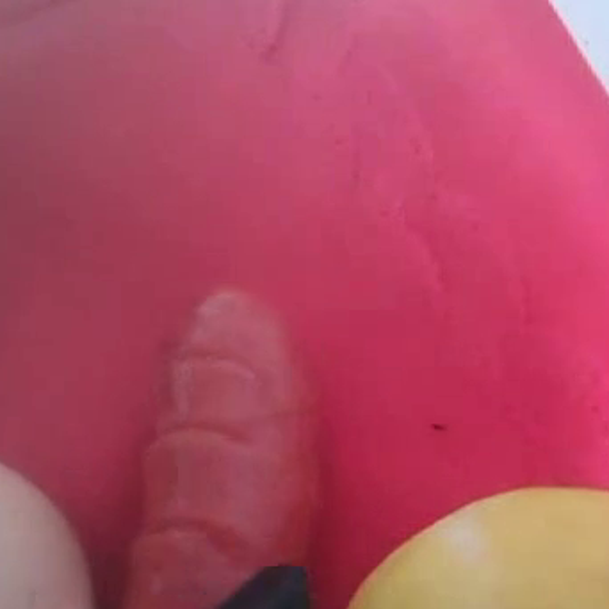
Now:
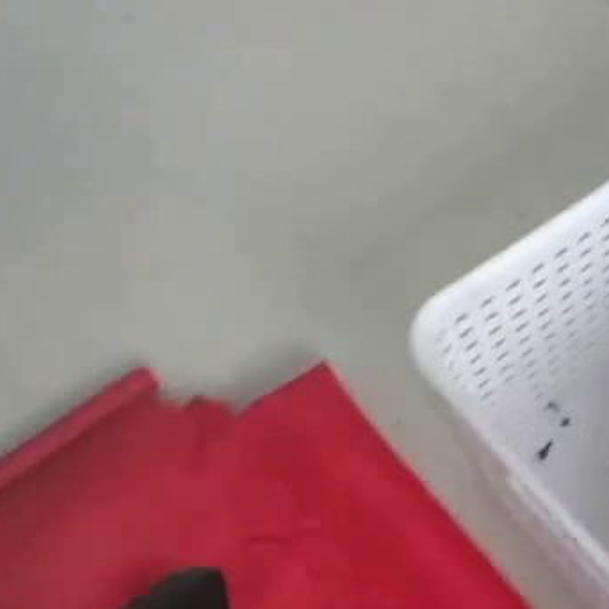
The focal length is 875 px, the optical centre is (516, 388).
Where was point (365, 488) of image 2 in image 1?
[564, 156]
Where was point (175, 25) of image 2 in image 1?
out of view
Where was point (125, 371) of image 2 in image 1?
out of view
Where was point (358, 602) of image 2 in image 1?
[534, 341]
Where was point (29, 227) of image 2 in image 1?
out of view
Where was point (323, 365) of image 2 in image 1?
out of view
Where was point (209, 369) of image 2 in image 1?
out of view
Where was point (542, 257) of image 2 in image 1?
out of view
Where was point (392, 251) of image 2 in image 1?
out of view
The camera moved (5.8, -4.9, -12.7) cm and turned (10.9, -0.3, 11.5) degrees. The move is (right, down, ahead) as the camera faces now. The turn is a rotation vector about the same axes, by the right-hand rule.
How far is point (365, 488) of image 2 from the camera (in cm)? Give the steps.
Match in image 1: (564, 156)
Lens distortion: small
Without the rotation = (564, 156) rotated by (-10.9, 0.3, -11.5) degrees = (538, 321)
Disparity in x = 538 - 365 = 173 px
Pixels from centre = 538 - 516 = 22 px
Depth = (focal length × move right - pixels from centre × move ahead) / disparity = (875 × 5.8 - 22 × (-12.7)) / 173 = (5075 - (-279.4)) / 173 = 5354.4 / 173 = 31.0 cm
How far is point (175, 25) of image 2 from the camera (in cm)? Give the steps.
Match in image 1: out of view, so can't triangulate
Depth by eye ≈ 46.5 cm
